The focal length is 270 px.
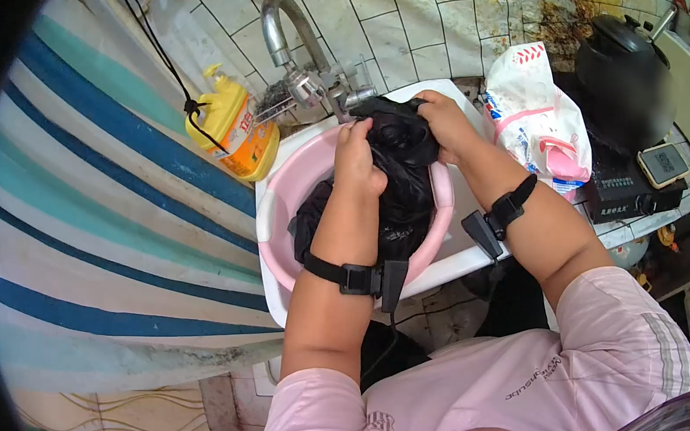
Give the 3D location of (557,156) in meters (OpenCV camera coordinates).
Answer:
(0.288, -0.088, 0.280)

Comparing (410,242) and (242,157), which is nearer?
(410,242)

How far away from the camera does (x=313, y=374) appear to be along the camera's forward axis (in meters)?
0.262

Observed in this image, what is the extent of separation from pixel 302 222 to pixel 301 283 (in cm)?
20.9

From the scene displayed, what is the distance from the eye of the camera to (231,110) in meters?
0.448

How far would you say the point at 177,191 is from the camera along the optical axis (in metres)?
0.419

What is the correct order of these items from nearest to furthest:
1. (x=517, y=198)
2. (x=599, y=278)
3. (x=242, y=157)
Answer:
(x=599, y=278) < (x=517, y=198) < (x=242, y=157)

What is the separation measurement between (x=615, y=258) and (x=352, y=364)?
0.793 meters

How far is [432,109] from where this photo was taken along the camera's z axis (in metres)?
0.341

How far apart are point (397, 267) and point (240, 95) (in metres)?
0.427

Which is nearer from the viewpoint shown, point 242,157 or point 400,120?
point 400,120

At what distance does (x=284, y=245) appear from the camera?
19.74 inches

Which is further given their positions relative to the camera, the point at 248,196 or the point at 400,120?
the point at 248,196

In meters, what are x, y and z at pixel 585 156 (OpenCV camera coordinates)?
(0.369, -0.103, 0.288)

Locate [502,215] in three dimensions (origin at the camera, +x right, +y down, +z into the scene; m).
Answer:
(0.198, -0.002, 0.299)

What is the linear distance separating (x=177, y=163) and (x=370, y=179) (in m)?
0.329

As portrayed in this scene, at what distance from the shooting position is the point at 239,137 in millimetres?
477

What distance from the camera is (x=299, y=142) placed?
1.912 ft

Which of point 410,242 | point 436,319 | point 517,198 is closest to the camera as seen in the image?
point 517,198

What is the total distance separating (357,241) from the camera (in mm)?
326

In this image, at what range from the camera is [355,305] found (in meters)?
0.316

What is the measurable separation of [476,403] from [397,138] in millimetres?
354

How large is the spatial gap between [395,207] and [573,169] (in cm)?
28.2
